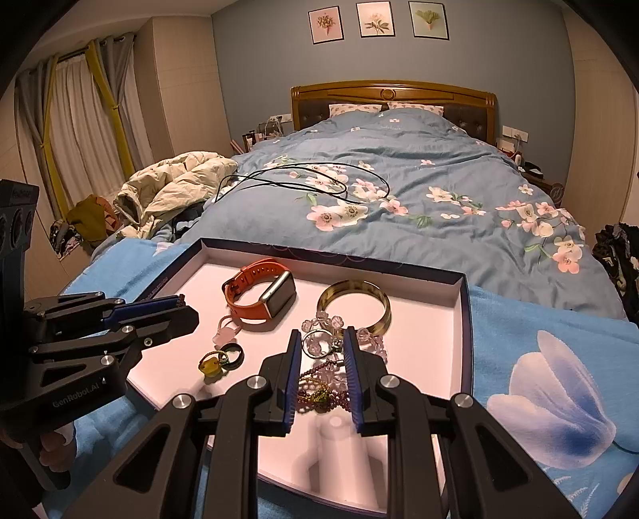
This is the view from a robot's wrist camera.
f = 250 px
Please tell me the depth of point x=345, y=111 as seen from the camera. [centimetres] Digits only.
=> 166.2
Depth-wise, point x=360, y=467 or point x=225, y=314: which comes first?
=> point x=360, y=467
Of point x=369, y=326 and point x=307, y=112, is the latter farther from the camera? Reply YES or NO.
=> YES
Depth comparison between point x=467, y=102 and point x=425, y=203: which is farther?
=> point x=467, y=102
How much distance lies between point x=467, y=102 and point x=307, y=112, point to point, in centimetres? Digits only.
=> 140.8
